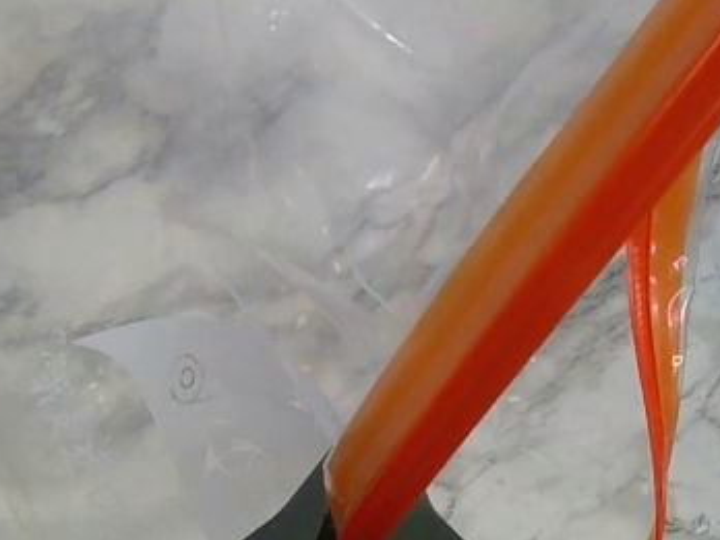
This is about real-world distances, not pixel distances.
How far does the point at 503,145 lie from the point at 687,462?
17.9cm

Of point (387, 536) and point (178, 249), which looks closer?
point (387, 536)

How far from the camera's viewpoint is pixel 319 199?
0.957 feet

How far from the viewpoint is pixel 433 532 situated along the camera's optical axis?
0.316 feet

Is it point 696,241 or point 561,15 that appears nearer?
point 561,15

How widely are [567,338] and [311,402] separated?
110 millimetres

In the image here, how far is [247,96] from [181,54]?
2.4 centimetres

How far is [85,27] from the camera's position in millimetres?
261

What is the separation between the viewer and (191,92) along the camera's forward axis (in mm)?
273

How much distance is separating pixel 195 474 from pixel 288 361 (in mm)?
57

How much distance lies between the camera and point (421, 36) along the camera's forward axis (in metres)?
0.286

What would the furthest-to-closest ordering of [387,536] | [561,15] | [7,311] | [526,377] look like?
1. [526,377]
2. [561,15]
3. [7,311]
4. [387,536]

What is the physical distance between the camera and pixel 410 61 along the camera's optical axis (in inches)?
11.33

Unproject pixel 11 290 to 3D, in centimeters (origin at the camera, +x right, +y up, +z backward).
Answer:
(-11.5, -0.7, -27.4)

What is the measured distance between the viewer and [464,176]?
0.303 m

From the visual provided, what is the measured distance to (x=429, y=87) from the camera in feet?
0.957

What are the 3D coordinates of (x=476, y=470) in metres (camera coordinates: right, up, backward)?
(0.050, -0.085, -0.336)

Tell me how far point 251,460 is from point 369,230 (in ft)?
0.325

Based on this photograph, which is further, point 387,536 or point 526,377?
point 526,377

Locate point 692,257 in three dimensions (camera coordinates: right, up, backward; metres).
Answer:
(0.141, 0.005, -0.338)

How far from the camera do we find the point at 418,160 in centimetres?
29.7

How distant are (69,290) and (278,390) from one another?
0.267ft

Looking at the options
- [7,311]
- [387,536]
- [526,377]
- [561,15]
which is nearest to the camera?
[387,536]
